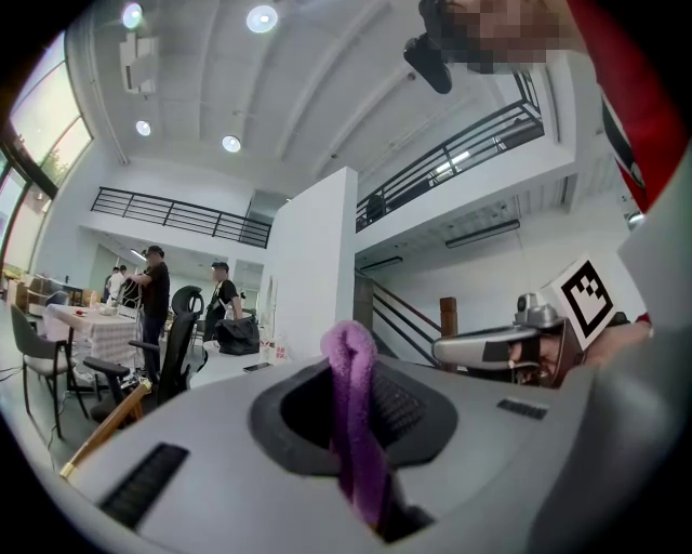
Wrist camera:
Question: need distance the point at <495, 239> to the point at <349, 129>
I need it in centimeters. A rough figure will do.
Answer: Around 419 centimeters, point to point.

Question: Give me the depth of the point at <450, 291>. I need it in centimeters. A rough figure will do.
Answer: Its depth is about 258 centimeters.

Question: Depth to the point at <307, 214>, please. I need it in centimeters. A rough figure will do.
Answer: Looks like 142 centimeters.

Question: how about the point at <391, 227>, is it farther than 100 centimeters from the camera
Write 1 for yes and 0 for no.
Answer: 1

